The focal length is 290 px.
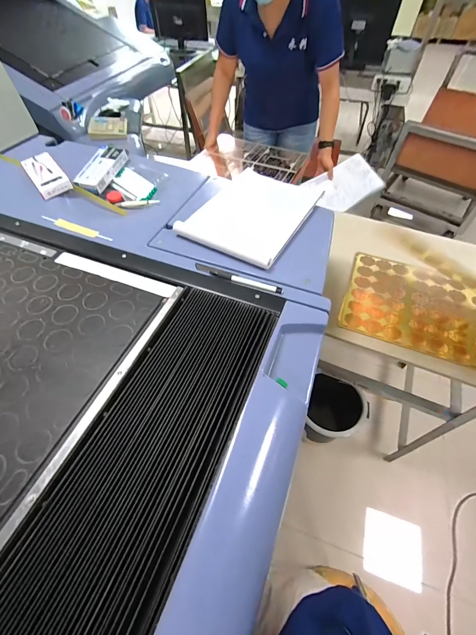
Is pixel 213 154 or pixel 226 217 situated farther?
pixel 213 154

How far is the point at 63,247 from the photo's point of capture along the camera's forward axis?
0.589m

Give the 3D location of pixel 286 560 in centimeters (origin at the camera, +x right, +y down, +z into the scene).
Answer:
(17.3, 86.9, 103.3)

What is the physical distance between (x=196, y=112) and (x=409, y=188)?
174.9 cm

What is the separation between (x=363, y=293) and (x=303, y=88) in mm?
909

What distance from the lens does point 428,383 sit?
1157mm

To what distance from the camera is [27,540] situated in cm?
30.4

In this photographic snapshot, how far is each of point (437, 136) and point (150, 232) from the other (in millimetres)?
1805

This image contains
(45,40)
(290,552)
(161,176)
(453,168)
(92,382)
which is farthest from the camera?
(453,168)

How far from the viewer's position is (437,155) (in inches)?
67.16

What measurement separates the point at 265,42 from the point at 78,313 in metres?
1.177

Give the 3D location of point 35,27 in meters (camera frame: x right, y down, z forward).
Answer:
(-0.994, -1.427, 1.424)

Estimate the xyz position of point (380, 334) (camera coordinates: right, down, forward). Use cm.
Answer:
(35.8, 4.2, 72.7)

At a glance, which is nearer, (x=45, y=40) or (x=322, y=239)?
(x=322, y=239)

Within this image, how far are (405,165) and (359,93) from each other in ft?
2.088

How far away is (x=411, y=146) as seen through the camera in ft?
5.578

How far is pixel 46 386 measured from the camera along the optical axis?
0.410 meters

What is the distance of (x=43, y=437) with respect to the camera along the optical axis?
1.212 feet

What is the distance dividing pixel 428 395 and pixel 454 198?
1784mm

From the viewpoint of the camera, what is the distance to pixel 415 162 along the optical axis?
1741 mm

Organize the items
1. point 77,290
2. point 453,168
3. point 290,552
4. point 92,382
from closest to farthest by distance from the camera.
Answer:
point 92,382
point 77,290
point 290,552
point 453,168

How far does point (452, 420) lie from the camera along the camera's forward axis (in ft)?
2.650

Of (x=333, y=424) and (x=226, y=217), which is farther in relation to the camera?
(x=333, y=424)
